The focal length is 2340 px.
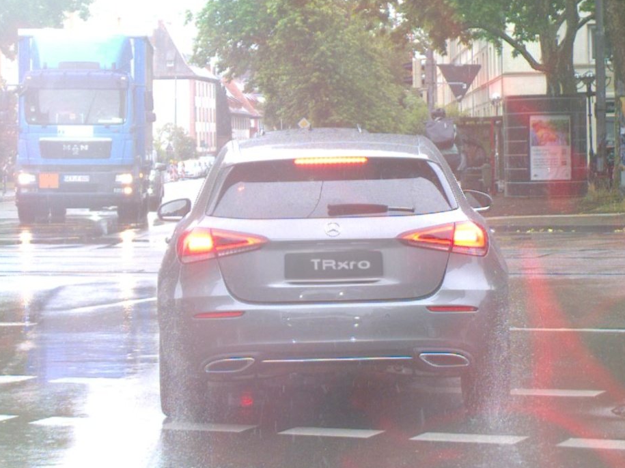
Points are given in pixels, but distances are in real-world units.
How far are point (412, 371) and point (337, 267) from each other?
0.61m

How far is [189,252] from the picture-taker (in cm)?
1112

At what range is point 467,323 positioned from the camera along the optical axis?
36.5ft

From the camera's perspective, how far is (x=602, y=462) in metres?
10.7

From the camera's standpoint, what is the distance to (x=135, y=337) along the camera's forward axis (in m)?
11.1

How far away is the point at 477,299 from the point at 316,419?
0.94 meters

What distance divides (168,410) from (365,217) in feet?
4.25

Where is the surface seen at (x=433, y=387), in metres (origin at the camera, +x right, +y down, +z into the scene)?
(0.58, 0.74, 11.26)

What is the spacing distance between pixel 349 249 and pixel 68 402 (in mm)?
1498

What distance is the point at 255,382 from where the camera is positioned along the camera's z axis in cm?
1110

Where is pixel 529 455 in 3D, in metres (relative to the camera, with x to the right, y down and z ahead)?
(1.02, 1.03, 11.05)

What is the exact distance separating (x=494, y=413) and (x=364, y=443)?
63 cm

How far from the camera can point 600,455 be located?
10.8 m

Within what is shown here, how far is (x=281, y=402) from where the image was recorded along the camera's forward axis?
11.0 metres

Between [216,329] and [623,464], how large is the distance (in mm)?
2004

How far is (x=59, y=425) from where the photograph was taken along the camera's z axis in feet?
39.3

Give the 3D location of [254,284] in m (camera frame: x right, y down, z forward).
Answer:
(-0.27, 0.24, 11.11)

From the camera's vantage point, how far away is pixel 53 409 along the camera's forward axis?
35.9 ft
